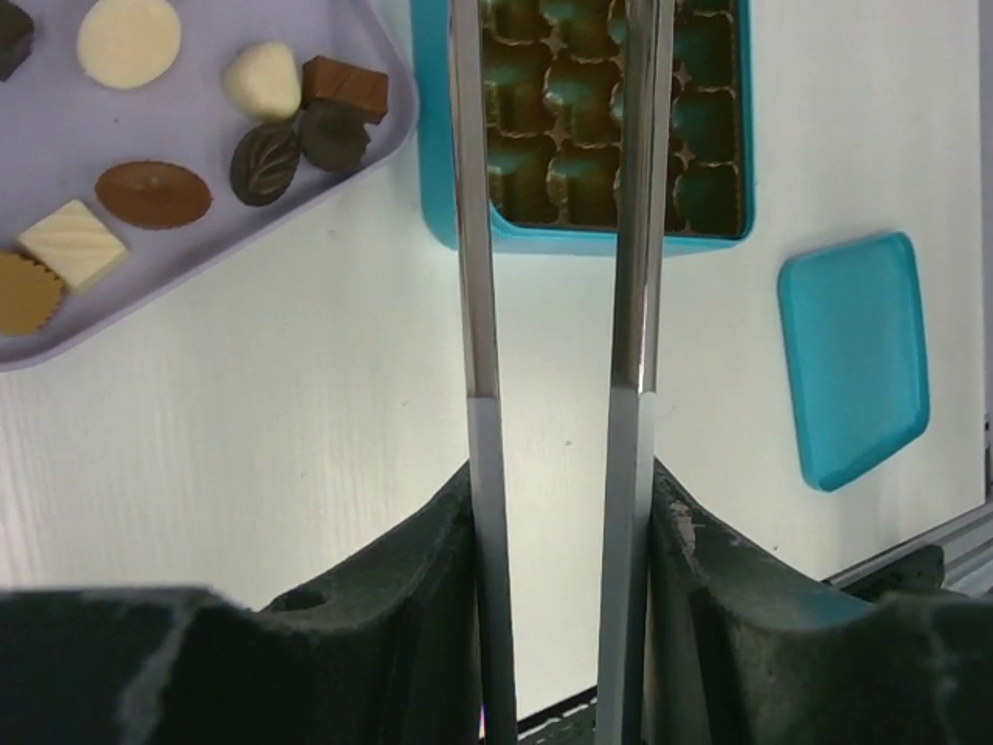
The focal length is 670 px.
Q: Would cropping away the left half of this picture keep the part of the lilac tray at pixel <11, 143> in view?
Options: no | yes
A: no
Q: To slide the lilac tray at pixel <11, 143> away from the centre of the photo, which side of it should I push, left or right?
Options: left | right
A: right
